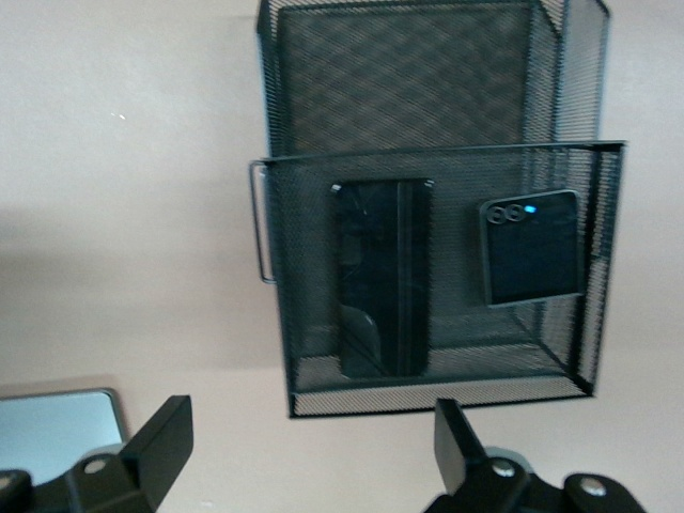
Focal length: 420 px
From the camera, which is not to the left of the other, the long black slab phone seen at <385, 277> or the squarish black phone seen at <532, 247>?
the squarish black phone

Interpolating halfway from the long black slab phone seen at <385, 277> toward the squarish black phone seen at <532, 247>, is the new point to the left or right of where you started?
right

